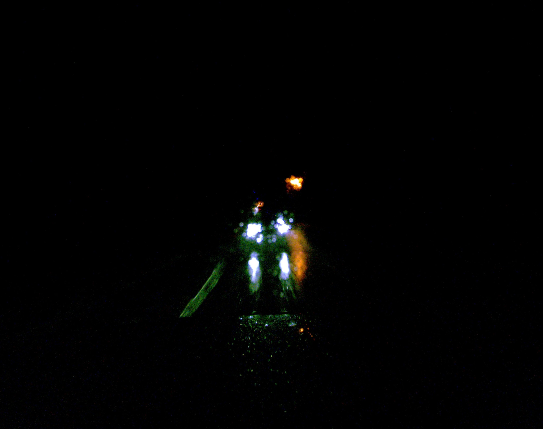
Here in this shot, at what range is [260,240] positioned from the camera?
898 centimetres

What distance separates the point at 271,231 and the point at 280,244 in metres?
0.75

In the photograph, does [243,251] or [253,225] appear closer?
[243,251]

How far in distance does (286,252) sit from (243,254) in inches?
72.3

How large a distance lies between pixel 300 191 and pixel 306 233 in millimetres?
15173

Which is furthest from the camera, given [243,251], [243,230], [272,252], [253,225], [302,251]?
[243,230]

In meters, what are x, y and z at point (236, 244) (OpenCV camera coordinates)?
(-2.05, 1.60, 10.80)

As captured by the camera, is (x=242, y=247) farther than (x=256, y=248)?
Yes

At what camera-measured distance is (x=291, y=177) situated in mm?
34038

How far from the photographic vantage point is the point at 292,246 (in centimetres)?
957

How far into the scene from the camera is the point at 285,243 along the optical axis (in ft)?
34.9

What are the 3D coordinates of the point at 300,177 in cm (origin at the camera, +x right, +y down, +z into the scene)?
(472, -658, 3177)

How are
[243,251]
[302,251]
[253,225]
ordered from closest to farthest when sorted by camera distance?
[302,251] → [243,251] → [253,225]

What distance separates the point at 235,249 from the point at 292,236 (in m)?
5.30

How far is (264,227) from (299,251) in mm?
2214

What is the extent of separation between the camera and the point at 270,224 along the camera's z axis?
32.5ft

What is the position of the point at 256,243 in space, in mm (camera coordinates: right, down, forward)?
(-768, 1273, 9051)

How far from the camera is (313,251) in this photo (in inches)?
317

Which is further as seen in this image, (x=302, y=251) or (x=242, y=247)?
(x=242, y=247)

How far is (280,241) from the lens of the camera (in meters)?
9.11

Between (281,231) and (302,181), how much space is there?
24677mm

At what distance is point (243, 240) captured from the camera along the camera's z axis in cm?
1272

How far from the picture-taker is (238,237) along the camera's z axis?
567 inches
